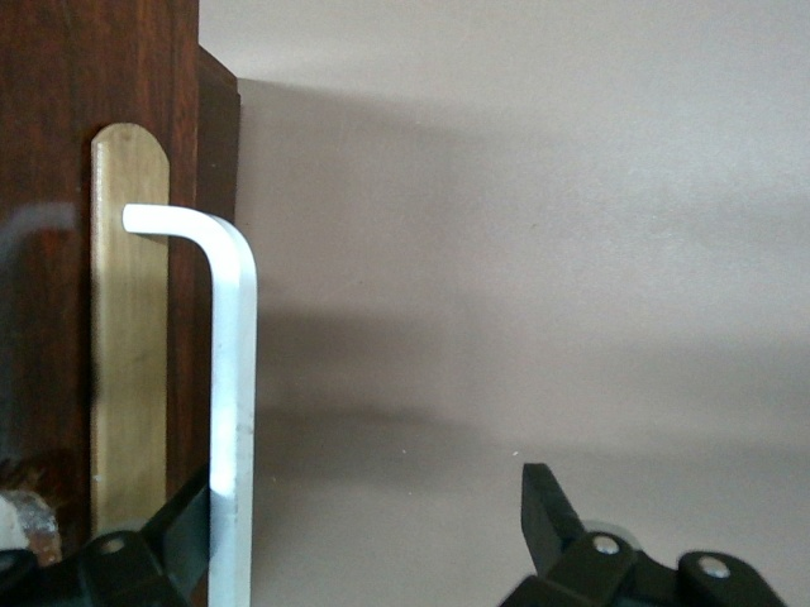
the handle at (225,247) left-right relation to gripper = left
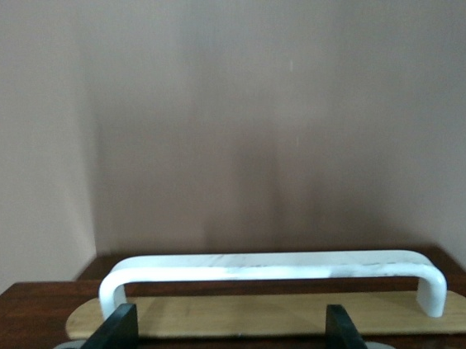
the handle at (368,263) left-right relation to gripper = right
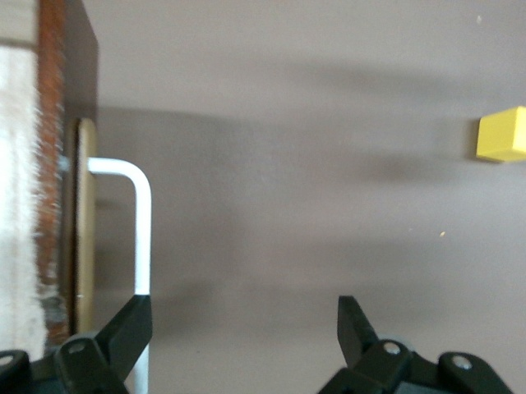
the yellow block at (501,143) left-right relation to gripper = right
